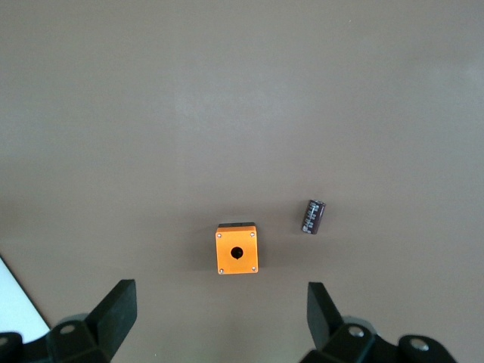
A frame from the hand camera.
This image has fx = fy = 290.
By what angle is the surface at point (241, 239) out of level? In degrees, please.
1
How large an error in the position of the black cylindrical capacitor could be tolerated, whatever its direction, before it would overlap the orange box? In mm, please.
90
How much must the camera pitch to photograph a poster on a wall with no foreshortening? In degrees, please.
84
